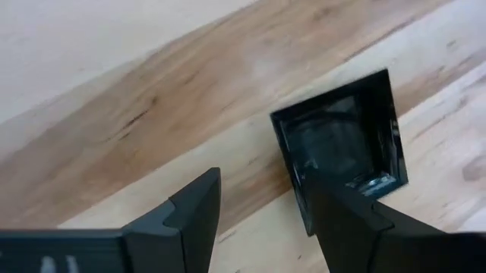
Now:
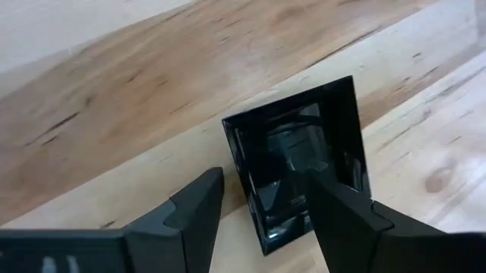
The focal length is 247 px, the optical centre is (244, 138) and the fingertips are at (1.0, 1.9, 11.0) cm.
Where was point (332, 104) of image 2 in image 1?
[368, 95]
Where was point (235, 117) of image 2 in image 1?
[281, 111]
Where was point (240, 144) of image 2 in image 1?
[284, 136]
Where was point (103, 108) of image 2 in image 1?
[166, 107]
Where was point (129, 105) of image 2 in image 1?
[187, 103]
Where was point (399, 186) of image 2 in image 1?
[435, 174]
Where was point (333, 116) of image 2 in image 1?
[369, 107]
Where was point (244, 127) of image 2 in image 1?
[289, 119]
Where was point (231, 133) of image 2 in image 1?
[277, 125]
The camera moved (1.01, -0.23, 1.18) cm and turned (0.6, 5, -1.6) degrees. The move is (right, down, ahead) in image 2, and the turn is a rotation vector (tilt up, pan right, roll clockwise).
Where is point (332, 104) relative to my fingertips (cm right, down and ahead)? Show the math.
In image 1: (368, 95)
Lens distortion: small, but there's too little parallax to triangulate reliably
Depth ≈ 10.9 cm
Right of the camera = (x - centre x) * depth / focal length = (332 - 244) * 10.9 / 247 = 3.9 cm
Down from the camera = (y - centre y) * depth / focal length = (104 - 138) * 10.9 / 247 = -1.5 cm
From the fingertips = (right, down, depth) - fingertips = (3.9, -1.5, 10.9) - (1.0, 1.9, 11.0) = (2.9, -3.4, -0.1) cm
Would the fingertips close on that exact spot? no
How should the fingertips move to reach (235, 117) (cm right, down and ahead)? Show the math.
In image 1: (281, 111)
Lens distortion: small
With the camera's turn undone = (281, 111) rotated by (-0.6, -5, 1.6) degrees = (260, 115)
Shift in x = 260 - 235 = 25 px
Pixels from centre = 260 - 244 = 16 px
Depth = (focal length * move right - pixels from centre * move ahead) / shift = (247 * 1.01 - 16 * 1.18) / 25 = (249.47 - 18.88) / 25 = 230.59 / 25 = 9.2 cm
Right of the camera = (x - centre x) * depth / focal length = (235 - 244) * 9.2 / 247 = -0.3 cm
Down from the camera = (y - centre y) * depth / focal length = (117 - 138) * 9.2 / 247 = -0.8 cm
From the fingertips = (right, down, depth) - fingertips = (-0.3, -0.8, 9.2) - (1.0, 1.9, 11.0) = (-1.3, -2.7, -1.8) cm
Would the fingertips close on that exact spot? no
